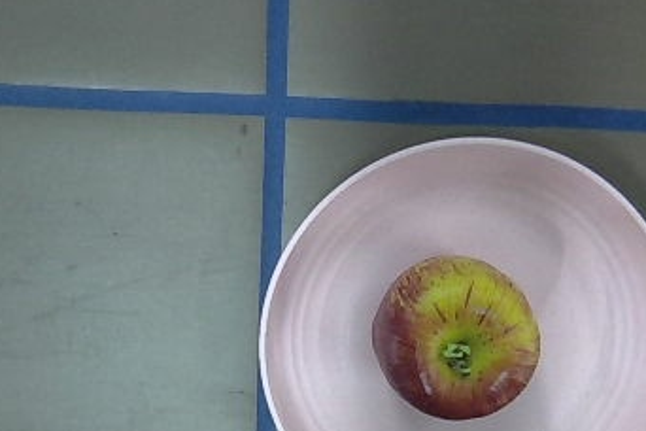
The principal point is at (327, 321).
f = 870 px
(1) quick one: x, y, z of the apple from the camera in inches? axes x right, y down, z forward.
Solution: (2.1, 0.0, 14.3)
